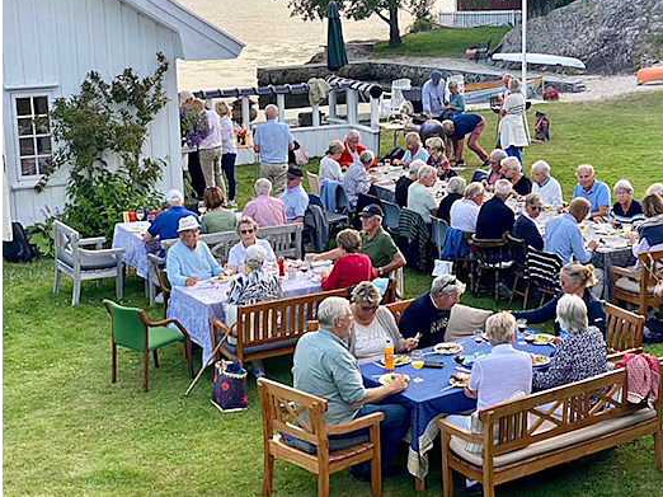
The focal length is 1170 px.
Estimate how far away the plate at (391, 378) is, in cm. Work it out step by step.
Opposite edges: (378, 380), (409, 377)
Physical size ≈ 22.6 cm
Size in the image = √((409 − 378)² + (380 − 377)²) = 31 px
Depth = focal length × physical size / size in the image = 1170 × 22.6 / 31 = 853.0 cm
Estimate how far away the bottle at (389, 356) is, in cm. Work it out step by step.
Opposite edges: (388, 341), (389, 372)
Physical size ≈ 22.6 cm
Size in the image = √((389 − 388)² + (372 − 341)²) = 31 px
Depth = focal length × physical size / size in the image = 1170 × 22.6 / 31 = 853.0 cm
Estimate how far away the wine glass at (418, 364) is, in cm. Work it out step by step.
Opposite edges: (417, 349), (417, 383)
Physical size ≈ 25.2 cm
Size in the image = 383 − 349 = 34 px
Depth = focal length × physical size / size in the image = 1170 × 25.2 / 34 = 867.2 cm
